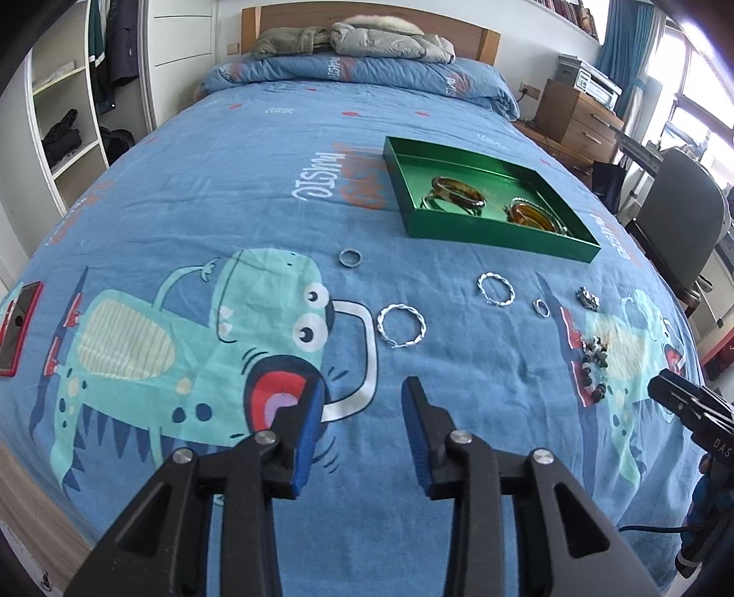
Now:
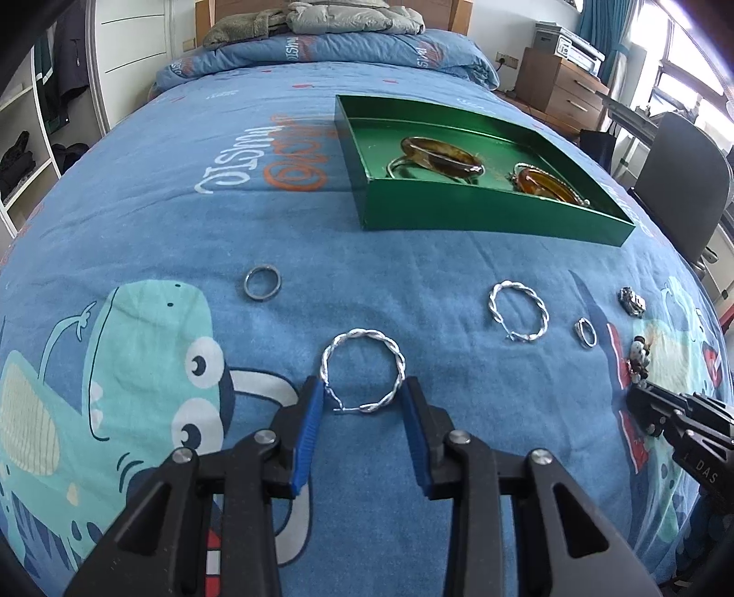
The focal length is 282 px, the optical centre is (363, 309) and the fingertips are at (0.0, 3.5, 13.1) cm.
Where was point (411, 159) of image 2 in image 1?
[437, 194]
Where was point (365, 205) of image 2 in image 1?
[409, 223]
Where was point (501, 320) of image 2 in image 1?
[484, 292]
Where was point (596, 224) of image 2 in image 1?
[566, 245]
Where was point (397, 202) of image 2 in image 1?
[429, 224]
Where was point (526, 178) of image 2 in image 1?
[516, 211]
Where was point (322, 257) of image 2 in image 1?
[384, 249]
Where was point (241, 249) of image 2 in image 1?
[334, 239]
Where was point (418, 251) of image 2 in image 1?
[438, 252]
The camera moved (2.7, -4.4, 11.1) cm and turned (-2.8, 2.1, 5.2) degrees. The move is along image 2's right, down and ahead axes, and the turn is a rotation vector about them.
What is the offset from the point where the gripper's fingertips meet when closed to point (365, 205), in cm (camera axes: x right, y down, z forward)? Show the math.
Match in image 1: (409, 223)
Lens distortion: too large to triangulate
Estimated depth: about 15.1 cm
Right of the camera: about 0.1 cm
Down from the camera: about -5.9 cm
Offset = (right, down, depth) - fingertips = (0.1, -5.9, 15.1) - (0.0, 3.5, 13.1) = (0.1, -9.4, 2.0) cm
Between the fingers? no
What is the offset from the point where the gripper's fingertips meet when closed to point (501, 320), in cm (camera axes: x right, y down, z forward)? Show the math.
Match in image 1: (484, 292)
Lens distortion: too large to triangulate
Estimated depth: about 13.9 cm
Right of the camera: about 7.5 cm
Down from the camera: about 0.6 cm
Offset = (right, down, depth) - fingertips = (7.5, 0.6, 13.9) - (0.0, 3.5, 13.1) = (7.5, -2.9, 0.8) cm
Between the fingers? no
